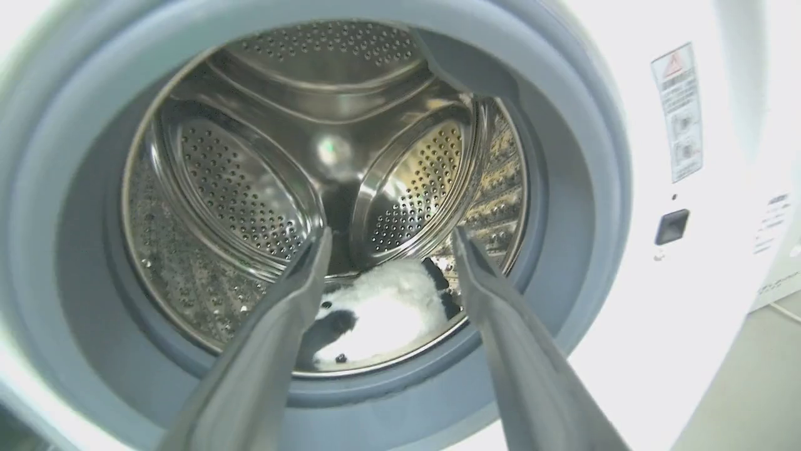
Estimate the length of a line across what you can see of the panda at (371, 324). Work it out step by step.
Actual size: about 9.6 cm
Opposite edges: (352, 284), (385, 352)
Apparent size = sqrt((385 - 352)^2 + (352 - 284)^2) = 76 px
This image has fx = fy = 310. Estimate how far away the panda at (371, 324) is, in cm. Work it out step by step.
Depth = focal length * actual size / apparent size = 310 * 9.6 / 76 = 39.2 cm
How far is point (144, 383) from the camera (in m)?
0.184
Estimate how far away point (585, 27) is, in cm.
13.1
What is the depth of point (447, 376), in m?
0.276
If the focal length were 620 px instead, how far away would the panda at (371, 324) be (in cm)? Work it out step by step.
Depth = focal length * actual size / apparent size = 620 * 9.6 / 76 = 78.3 cm
